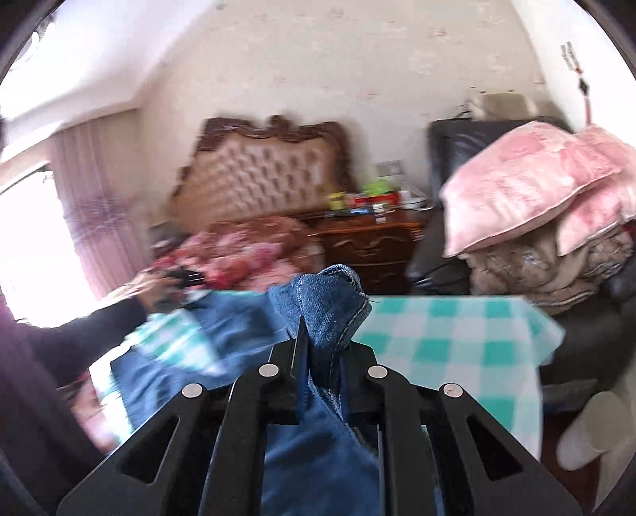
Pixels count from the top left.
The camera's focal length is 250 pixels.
Q: The floral blanket @ <239, 254> is how far from the camera (inches)? Leave out the unit.
A: 46.7
Q: how far away is the black sofa @ <433, 257> from the camera in this shot
Give it in inches. Leave out the unit.
A: 24.8
Q: Which is nearest the camera out of the spot at <364, 177> and the spot at <487, 174>?
A: spot at <487, 174>
Q: Locate the tablecloth with one point.
A: <445, 337>
Q: Do you see a tufted headboard anywhere? (yes/no)
A: yes
